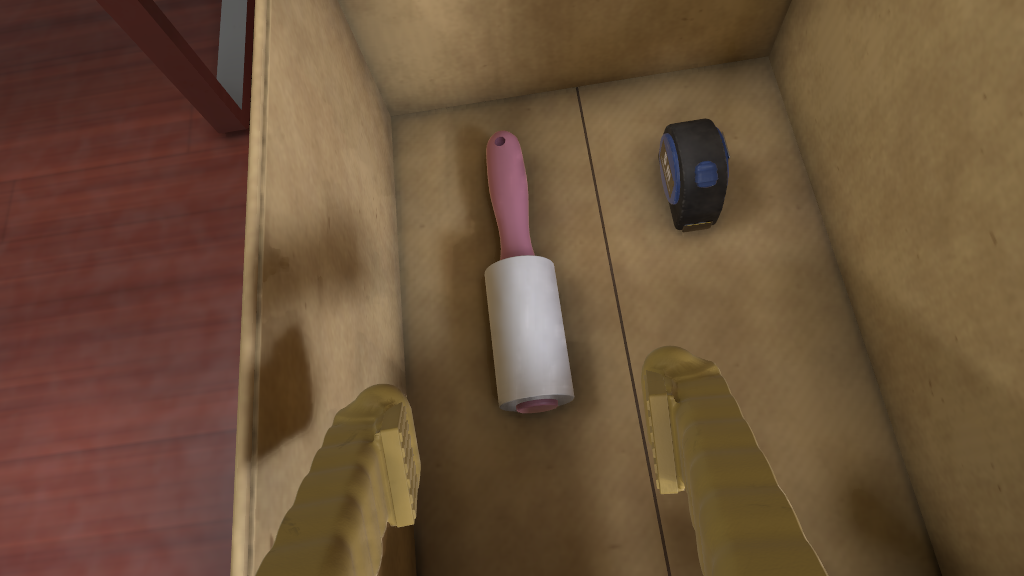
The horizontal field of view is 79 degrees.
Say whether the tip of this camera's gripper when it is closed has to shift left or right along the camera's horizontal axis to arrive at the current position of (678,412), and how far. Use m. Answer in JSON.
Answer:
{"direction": "right", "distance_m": 0.043}

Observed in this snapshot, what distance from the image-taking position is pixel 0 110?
118.0 centimetres

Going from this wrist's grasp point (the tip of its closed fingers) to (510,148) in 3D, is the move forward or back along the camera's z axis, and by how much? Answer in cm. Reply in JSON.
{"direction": "forward", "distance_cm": 25.9}

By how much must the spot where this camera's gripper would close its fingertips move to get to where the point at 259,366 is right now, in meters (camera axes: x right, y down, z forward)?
(-0.103, -0.019, 0.009)

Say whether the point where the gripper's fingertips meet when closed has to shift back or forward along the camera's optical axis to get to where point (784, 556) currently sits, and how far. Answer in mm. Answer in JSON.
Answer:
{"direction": "back", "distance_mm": 124}

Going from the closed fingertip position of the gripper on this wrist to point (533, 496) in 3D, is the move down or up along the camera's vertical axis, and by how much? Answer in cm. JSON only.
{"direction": "down", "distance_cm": 9.4}

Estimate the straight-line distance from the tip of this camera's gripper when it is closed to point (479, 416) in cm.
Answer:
22.9

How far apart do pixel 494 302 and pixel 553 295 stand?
4.2 cm

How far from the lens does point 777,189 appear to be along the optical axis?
0.492 metres

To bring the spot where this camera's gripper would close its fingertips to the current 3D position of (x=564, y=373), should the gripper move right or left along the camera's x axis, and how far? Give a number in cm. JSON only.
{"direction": "right", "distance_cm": 2.9}

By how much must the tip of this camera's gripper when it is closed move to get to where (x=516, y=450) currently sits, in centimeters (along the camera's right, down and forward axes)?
(-0.3, 6.6, 21.2)

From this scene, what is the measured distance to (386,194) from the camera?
0.491 m

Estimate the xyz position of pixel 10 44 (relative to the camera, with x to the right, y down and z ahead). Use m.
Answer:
(-0.999, -0.485, 1.238)

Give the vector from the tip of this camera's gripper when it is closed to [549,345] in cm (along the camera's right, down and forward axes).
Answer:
(1.9, -1.1, 18.8)

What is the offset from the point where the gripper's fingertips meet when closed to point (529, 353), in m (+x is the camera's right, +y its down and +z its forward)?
(0.005, -0.006, 0.183)

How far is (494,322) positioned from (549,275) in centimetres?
5.2

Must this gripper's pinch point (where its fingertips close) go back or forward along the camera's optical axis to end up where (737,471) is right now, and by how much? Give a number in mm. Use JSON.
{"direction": "back", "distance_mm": 92}

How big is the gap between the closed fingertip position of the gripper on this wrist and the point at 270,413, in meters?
0.100

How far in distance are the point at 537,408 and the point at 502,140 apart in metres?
0.215

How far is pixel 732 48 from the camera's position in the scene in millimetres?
522
